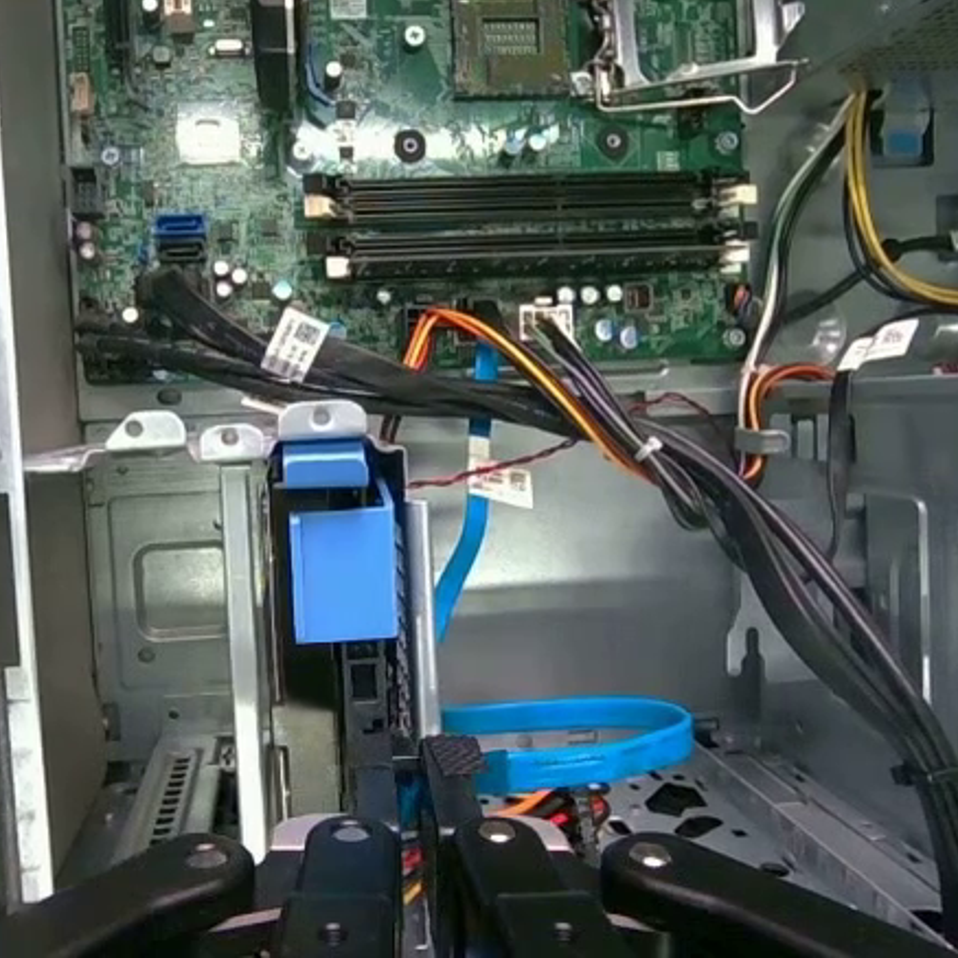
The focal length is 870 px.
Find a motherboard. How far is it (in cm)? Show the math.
Position in the image: (336, 115)
Edges: (69, 133), (739, 133)
Size in the image = 739 - 69 = 670 px
Actual size ≈ 24.2 cm
Depth = focal length * actual size / size in the image = 870 * 24.2 / 670 = 31.4 cm
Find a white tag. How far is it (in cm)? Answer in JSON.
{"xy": [297, 343], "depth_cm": 24.0}
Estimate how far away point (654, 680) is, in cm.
34.3
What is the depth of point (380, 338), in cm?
31.2
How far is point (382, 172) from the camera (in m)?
0.311
